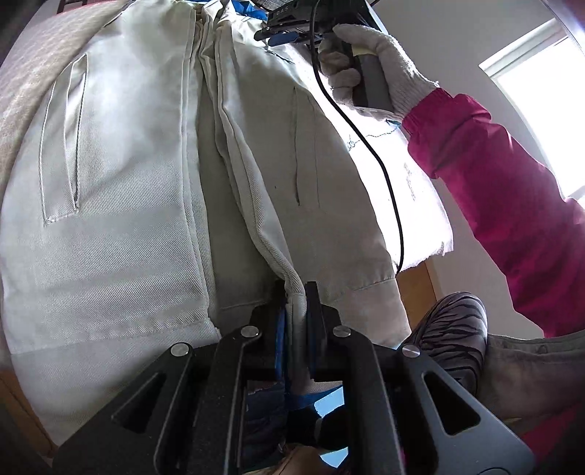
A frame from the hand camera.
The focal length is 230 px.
The range offset of point (396, 194) beyond point (284, 210) is 17.8cm.
Of the two, point (200, 118) and point (245, 210), the one nearest the camera is point (245, 210).
The nearer to the camera, of point (294, 41) and point (200, 135), is point (200, 135).
distance from point (200, 135) to point (200, 118) is roughly 1.9cm
Point (135, 319) lies at roughly 7.9cm from the camera.
